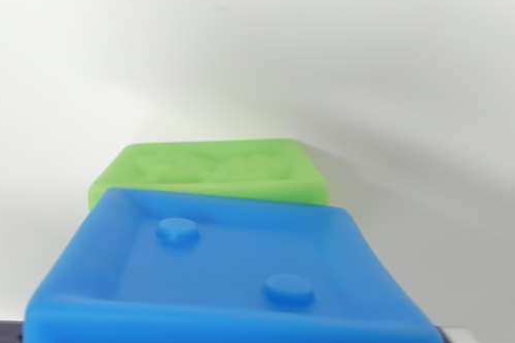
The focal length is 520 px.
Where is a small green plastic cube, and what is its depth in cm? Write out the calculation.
Position in the image: (259, 168)
Endpoints: (101, 175), (319, 171)
Size in the image = sqrt((319 - 101)**2 + (175 - 171)**2) = 218 px
Real size ~ 5.3 cm
Depth = focal length * real size / size in the image = 520 * 5.3 / 218 = 12.6 cm
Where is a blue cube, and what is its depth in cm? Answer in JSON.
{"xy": [195, 319], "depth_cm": 7.0}
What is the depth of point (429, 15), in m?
0.152
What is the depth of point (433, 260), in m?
0.174
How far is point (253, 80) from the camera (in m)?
0.157
